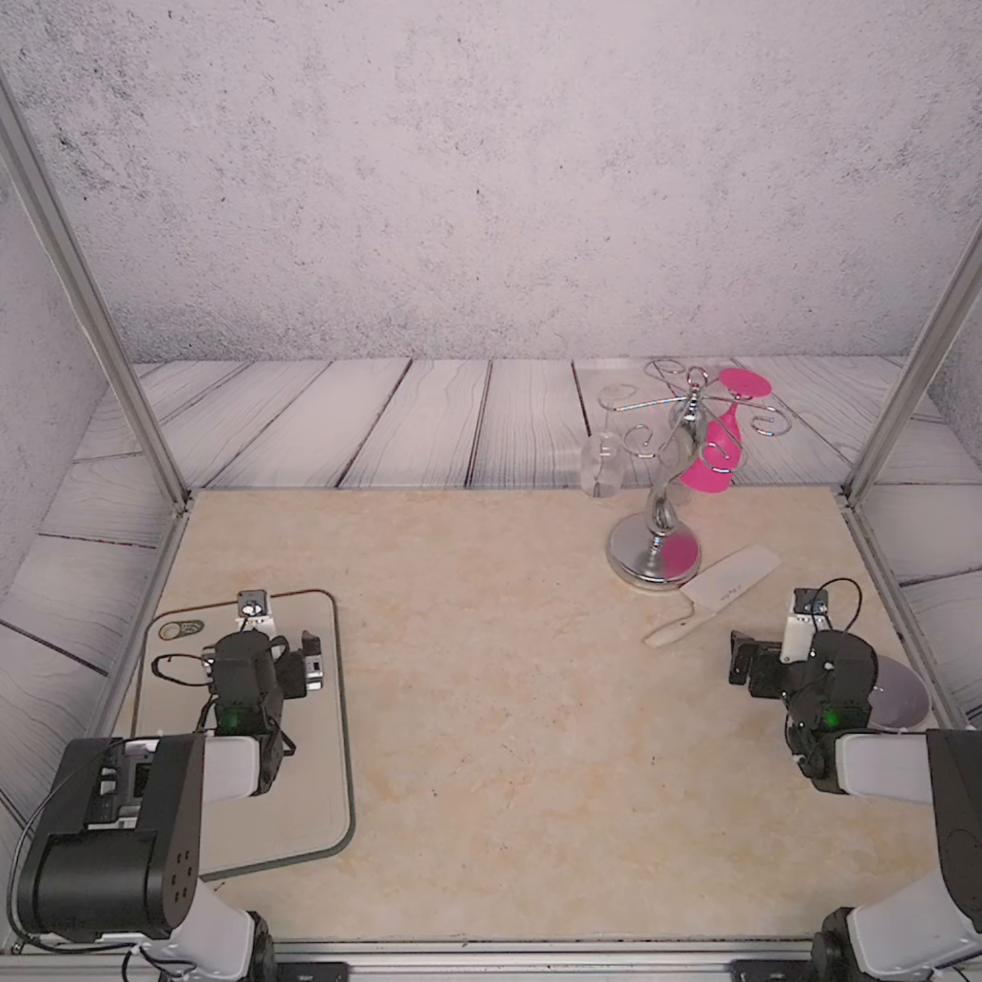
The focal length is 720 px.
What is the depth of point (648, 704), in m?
0.98
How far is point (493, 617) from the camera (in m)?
1.08
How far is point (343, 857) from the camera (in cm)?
84.5
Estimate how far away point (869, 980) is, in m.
0.64
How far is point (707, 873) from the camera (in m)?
0.83
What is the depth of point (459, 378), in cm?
110.5
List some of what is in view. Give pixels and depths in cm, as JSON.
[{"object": "clear plastic cup", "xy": [601, 462], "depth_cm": 108.7}, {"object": "chrome cup holder stand", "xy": [655, 551], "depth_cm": 113.1}, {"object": "pink plastic cup", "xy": [723, 444], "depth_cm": 102.6}]
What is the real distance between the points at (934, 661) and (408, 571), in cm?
80.1
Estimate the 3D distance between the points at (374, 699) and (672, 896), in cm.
44.5
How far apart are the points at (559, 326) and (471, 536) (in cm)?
35.8
